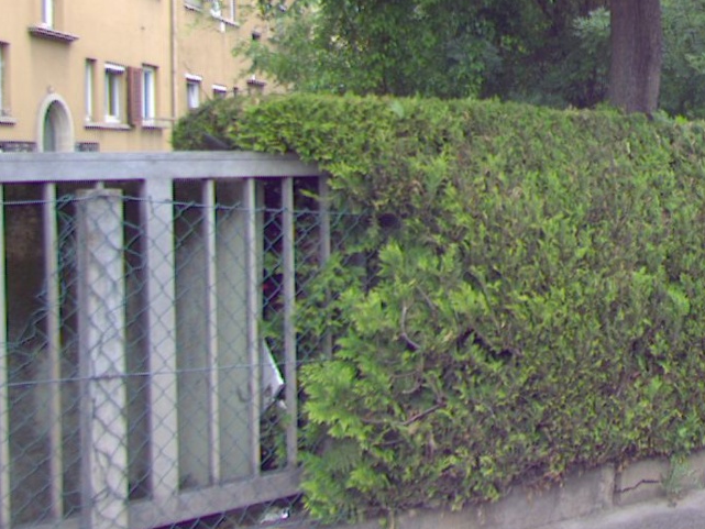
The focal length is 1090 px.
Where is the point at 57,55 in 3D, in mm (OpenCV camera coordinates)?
(-5028, -3538, 20201)

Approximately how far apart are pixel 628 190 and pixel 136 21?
21278mm

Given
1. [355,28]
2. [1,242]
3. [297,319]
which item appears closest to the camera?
[1,242]

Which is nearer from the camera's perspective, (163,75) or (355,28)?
(355,28)

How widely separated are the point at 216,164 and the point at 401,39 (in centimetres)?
974

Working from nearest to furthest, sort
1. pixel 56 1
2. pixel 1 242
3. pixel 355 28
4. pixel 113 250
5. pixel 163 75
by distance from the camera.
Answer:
pixel 1 242, pixel 113 250, pixel 355 28, pixel 56 1, pixel 163 75

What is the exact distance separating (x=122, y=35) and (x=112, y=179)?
814 inches

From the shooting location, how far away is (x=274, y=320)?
3885 millimetres

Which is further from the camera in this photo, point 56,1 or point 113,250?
point 56,1

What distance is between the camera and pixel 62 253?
3347 mm

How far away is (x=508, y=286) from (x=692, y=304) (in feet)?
3.28

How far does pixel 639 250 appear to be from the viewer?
4.23 metres

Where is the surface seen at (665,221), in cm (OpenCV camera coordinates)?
(127, -16, 430)

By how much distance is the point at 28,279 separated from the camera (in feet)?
11.2

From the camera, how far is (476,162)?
385cm

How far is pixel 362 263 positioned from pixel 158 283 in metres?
0.70

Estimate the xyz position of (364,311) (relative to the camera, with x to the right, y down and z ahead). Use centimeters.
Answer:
(5, 15, 362)

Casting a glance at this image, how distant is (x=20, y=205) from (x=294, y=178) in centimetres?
82

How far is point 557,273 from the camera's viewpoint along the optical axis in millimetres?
3974

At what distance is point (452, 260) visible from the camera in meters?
3.75

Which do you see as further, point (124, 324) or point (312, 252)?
point (312, 252)

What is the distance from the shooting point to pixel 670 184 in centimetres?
434

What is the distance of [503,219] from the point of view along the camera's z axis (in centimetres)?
384
